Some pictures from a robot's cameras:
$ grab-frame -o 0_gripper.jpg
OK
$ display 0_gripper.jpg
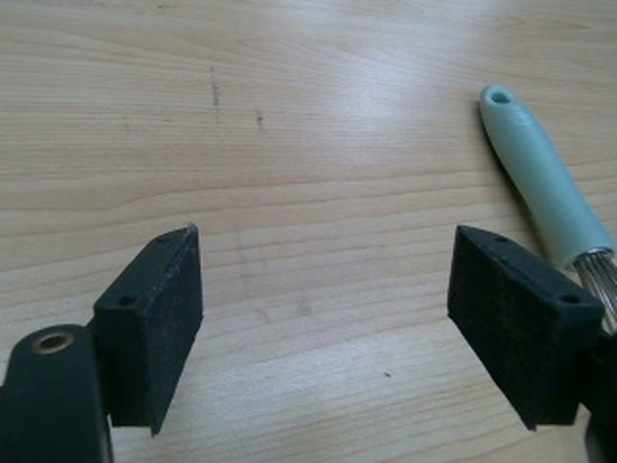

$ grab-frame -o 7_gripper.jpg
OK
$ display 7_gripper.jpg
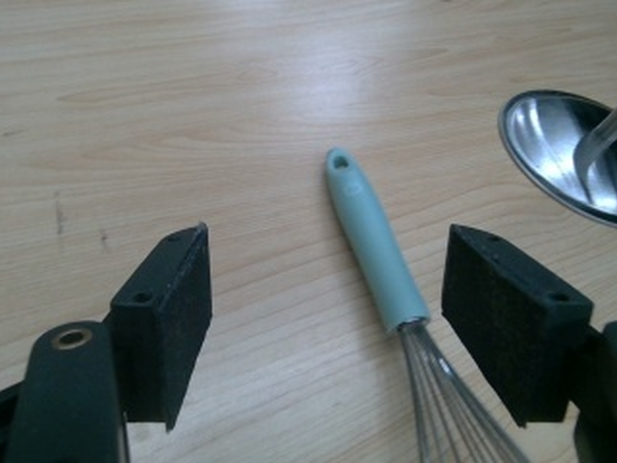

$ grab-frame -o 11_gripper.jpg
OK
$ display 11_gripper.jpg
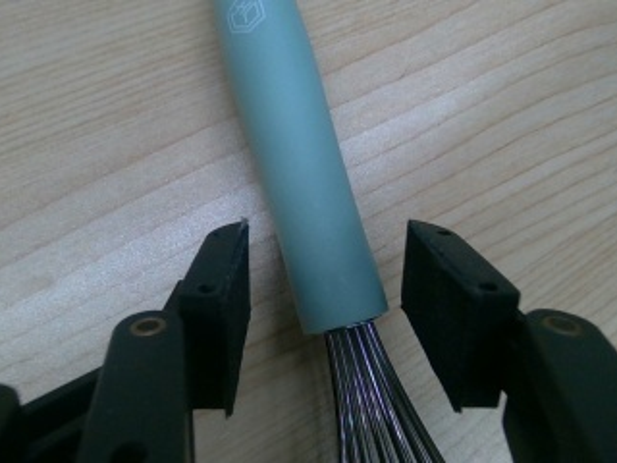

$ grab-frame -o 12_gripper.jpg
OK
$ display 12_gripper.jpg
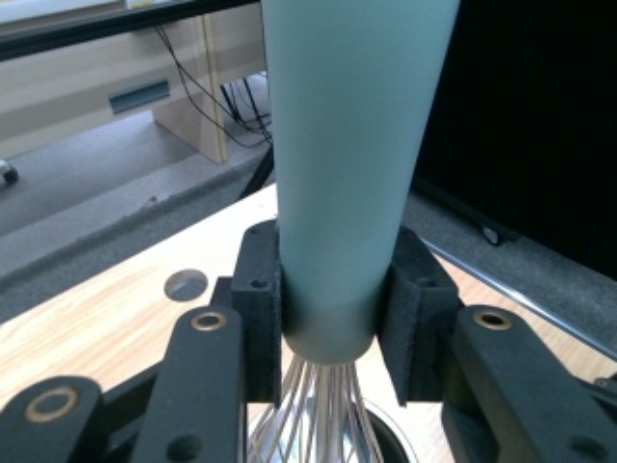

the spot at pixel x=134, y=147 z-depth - 1805 mm
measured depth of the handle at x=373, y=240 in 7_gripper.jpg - 221 mm
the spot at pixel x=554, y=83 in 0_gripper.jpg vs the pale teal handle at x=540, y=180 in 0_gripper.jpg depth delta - 99 mm
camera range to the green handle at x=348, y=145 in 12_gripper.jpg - 64 mm
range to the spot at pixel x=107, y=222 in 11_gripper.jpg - 119 mm
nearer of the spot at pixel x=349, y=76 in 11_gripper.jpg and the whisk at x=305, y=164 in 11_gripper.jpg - The whisk at x=305, y=164 in 11_gripper.jpg
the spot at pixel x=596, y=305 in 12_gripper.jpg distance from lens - 1242 mm
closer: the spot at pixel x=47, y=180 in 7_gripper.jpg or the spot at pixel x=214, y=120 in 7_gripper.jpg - The spot at pixel x=47, y=180 in 7_gripper.jpg
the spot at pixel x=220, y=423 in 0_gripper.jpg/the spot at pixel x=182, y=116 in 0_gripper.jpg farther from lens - The spot at pixel x=182, y=116 in 0_gripper.jpg
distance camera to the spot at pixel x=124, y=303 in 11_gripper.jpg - 117 mm
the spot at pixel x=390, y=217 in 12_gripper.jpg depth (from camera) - 76 mm
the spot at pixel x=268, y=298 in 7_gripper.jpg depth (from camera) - 217 mm
